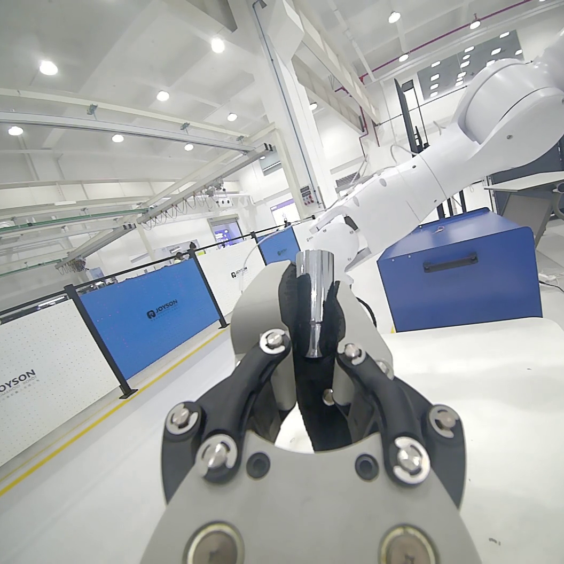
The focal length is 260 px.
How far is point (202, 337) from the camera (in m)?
3.525
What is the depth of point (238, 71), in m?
4.860
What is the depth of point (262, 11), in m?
4.256
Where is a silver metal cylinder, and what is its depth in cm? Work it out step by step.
Location: (313, 263)
Opposite edges: (314, 249), (317, 357)
Apparent size = √((317 − 314)² + (357 − 249)²) = 108 px
Physical size ≈ 5.1 cm
Depth = focal length × physical size / apparent size = 260 × 5.1 / 108 = 12.3 cm
